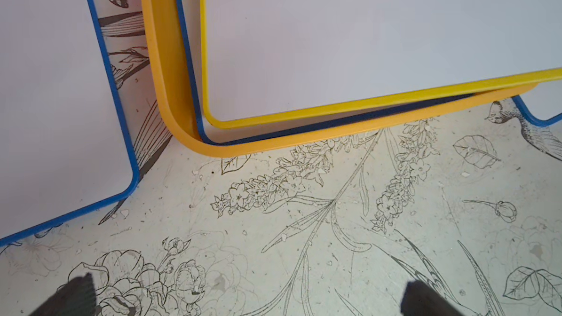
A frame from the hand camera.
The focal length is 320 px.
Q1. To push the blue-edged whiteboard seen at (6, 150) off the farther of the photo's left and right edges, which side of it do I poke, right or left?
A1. left

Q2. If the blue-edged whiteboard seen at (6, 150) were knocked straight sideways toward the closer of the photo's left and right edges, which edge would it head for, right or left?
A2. left

